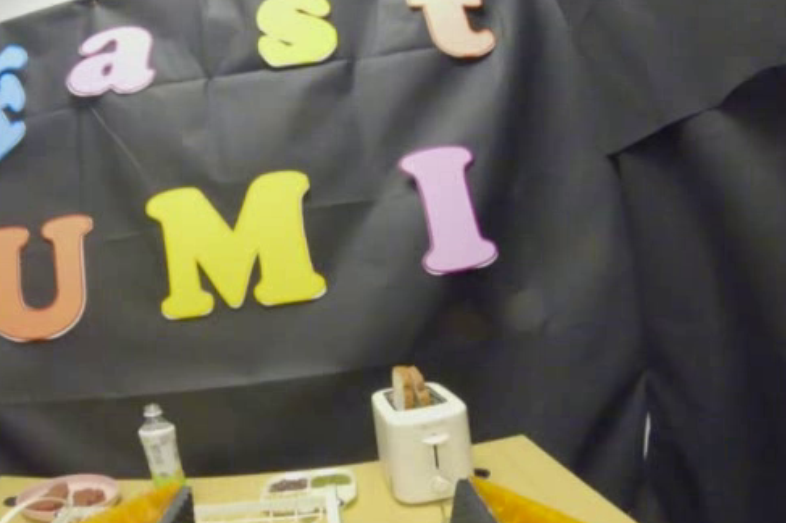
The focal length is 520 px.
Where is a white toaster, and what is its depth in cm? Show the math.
Pixel: (422, 435)
Edge pixels: (378, 449), (470, 437)
Size in pixels = √((470 - 378)² + (449 - 437)²) = 93 px
Actual size ≈ 12.9 cm
Depth = focal length · actual size / size in pixels = 520 · 12.9 / 93 = 72.1 cm
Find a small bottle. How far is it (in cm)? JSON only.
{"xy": [157, 431], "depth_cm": 77.1}
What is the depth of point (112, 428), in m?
0.990
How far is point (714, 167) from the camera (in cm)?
68.1
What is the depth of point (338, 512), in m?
0.566
